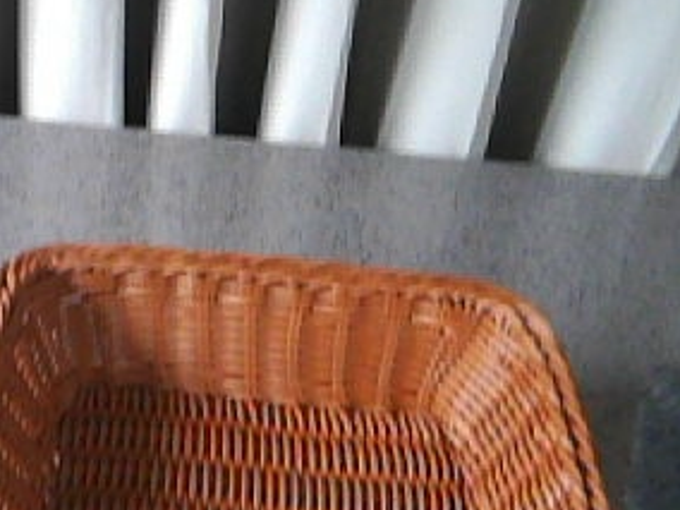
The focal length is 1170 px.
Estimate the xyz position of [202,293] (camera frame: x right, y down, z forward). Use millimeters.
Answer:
(-61, 17, 522)

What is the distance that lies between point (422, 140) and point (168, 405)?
29.0 cm

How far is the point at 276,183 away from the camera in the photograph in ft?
2.297

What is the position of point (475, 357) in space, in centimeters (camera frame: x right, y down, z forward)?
(6.1, 4.6, 53.5)

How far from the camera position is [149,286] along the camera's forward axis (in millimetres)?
519

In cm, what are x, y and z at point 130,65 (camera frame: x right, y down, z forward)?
(-13.1, -11.8, 72.1)

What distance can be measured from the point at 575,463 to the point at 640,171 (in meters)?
0.353

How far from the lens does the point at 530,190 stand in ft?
2.412

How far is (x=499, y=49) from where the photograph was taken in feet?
2.290

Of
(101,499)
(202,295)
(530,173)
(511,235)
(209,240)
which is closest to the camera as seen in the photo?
(101,499)

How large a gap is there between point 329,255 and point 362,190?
6.9cm

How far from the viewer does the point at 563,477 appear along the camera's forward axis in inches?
18.01

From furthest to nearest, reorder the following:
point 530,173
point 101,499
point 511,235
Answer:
point 530,173 > point 511,235 > point 101,499

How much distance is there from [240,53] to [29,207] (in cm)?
16.5

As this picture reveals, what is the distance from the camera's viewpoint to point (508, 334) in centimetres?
52.5

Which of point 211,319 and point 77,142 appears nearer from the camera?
point 211,319

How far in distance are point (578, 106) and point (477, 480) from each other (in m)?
0.313

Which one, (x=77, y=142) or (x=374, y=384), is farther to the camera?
(x=77, y=142)

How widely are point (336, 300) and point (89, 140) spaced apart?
0.824 ft

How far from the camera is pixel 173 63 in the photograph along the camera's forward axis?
2.315ft

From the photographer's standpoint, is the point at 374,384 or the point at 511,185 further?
the point at 511,185

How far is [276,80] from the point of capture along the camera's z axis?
71.8cm

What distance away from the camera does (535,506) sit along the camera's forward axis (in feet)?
1.530
